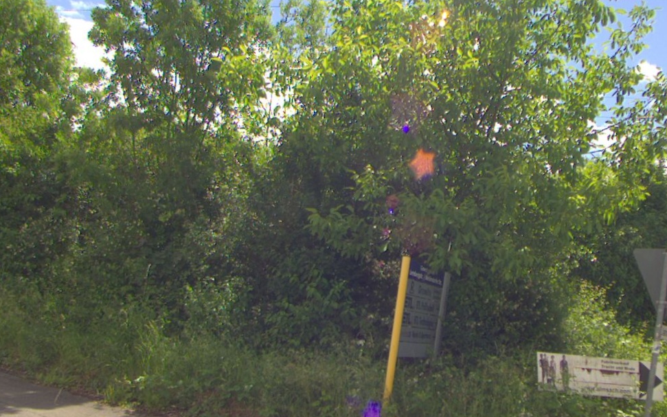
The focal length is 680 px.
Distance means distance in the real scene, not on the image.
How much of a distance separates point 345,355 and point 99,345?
3576 millimetres

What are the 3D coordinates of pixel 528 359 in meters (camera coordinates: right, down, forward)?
(2.51, 1.86, 8.43)

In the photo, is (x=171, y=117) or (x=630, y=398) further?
(x=171, y=117)

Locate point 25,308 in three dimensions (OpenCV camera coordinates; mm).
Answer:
(-4790, 1515, 10726)

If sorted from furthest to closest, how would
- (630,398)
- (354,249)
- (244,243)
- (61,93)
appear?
(61,93) → (244,243) → (354,249) → (630,398)

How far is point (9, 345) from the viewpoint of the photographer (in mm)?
9722

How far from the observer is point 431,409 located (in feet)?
22.0

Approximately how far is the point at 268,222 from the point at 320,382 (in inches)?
98.2

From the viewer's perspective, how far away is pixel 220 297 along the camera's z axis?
9143mm

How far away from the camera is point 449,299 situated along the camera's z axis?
341 inches

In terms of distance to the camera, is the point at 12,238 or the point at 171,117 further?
the point at 171,117

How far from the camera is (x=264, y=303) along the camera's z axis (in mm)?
10161

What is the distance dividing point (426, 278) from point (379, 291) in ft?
5.16

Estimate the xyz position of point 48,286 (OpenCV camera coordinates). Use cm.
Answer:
(-467, 127, 1134)

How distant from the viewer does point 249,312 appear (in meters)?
9.72

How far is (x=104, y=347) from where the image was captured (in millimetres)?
8824

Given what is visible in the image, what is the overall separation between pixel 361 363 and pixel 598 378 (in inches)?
110

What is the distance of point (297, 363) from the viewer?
797cm

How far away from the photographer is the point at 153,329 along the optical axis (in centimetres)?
897

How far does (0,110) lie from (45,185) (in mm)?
2430

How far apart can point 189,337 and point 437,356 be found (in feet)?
10.7

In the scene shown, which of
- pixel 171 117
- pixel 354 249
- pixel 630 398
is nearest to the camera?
pixel 630 398

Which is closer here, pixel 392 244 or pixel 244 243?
pixel 392 244
